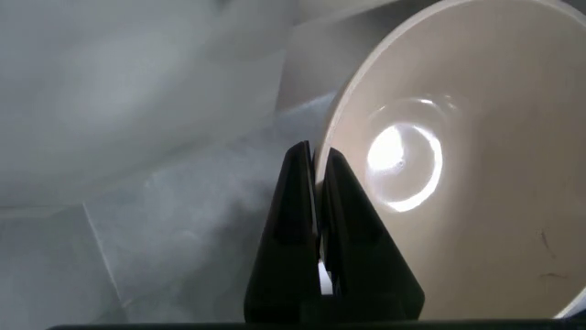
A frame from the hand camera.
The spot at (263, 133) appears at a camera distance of 690 mm.
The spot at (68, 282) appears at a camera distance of 515 mm.
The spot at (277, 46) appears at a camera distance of 299 mm.
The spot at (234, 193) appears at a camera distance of 677 mm.
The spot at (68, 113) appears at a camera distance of 247 mm.
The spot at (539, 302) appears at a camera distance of 137 mm.
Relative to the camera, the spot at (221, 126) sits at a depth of 480 mm.
